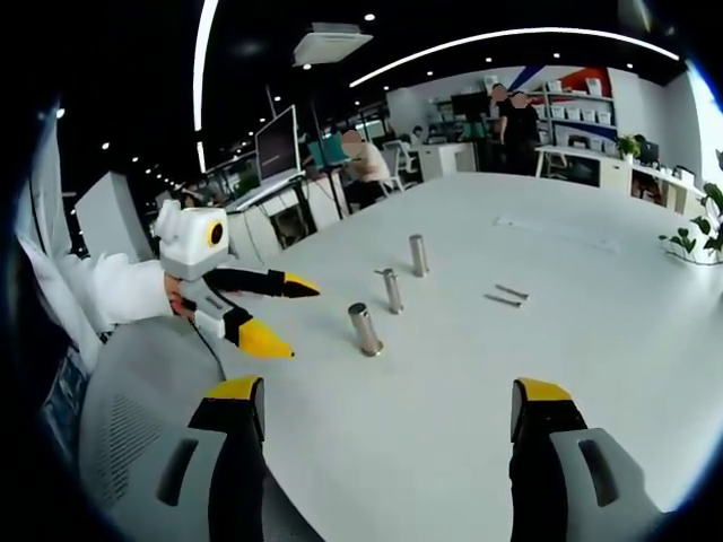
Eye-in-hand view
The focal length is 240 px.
Point [450, 440] and point [327, 167]: distance, in millimetres? Leave out the unit.
2023
Point [337, 405] and point [410, 445]: distance, in millimetres? Leave out the unit.
85
Point [192, 287] and point [415, 273]: distance, in millimetres? Leave out the unit.
317
I'd like the distance from the camera to point [462, 274]. (Unit: millimetres) Leave out the unit.
354
Distance of point [192, 287] from the lens, in millimetres? Leave out the unit.
186
